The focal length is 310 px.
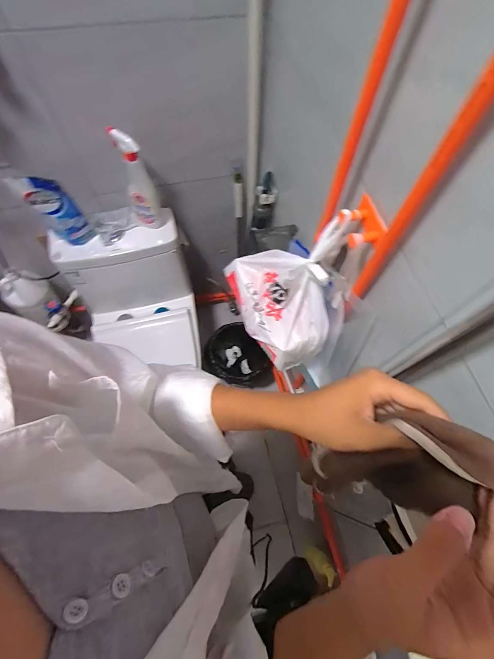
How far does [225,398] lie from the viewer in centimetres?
32.4

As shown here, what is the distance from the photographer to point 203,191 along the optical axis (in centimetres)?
107.1

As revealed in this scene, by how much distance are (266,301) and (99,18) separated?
0.66 m

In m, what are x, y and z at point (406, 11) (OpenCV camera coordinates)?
(0.162, -0.321, 0.309)

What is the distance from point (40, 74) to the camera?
743 millimetres

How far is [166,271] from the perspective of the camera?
4.512ft

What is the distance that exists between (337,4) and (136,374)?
2.917 feet

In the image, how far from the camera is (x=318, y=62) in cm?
76.4

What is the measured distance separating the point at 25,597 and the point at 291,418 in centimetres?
19.7

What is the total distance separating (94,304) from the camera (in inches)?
54.56

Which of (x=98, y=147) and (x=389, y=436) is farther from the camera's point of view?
(x=98, y=147)

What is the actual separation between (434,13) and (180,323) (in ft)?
3.42

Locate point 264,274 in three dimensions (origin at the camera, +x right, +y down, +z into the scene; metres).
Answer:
(0.036, -0.108, 0.611)

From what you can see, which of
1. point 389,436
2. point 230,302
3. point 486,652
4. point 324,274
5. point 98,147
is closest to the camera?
point 486,652

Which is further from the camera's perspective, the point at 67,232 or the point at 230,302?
the point at 230,302

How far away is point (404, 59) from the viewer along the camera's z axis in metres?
0.35

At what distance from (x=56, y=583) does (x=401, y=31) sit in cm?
54.9

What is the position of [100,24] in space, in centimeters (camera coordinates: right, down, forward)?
(-29.9, -62.6, 65.1)

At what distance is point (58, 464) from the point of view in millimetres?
178

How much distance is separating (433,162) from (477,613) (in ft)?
1.18

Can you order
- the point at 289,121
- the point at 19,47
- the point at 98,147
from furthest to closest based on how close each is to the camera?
1. the point at 289,121
2. the point at 98,147
3. the point at 19,47

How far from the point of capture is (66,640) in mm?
162

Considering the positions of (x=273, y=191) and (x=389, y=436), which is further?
(x=273, y=191)
